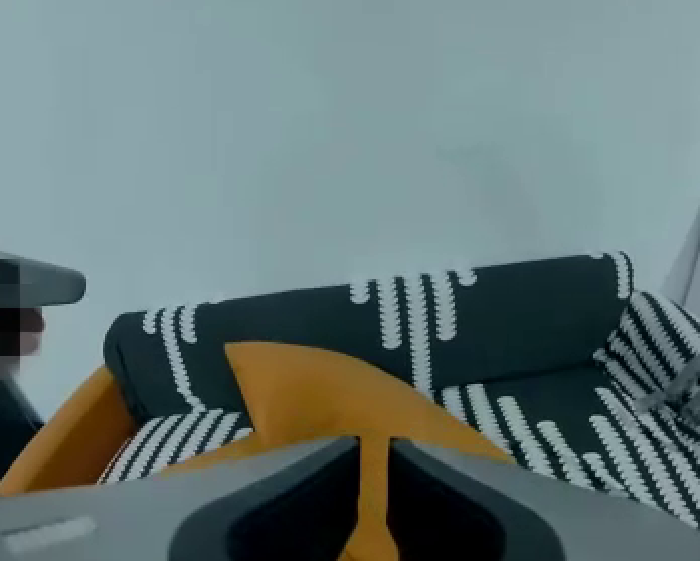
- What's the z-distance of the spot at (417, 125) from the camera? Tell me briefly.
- 62.6 cm.
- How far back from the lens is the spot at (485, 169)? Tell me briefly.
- Maybe 65.1 cm.
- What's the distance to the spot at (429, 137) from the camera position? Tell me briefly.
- 63.4 cm from the camera.
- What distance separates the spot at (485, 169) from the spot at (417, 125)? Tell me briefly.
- My estimate is 18.9 cm.
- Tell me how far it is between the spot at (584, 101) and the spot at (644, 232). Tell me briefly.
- That's roughly 44.0 cm.
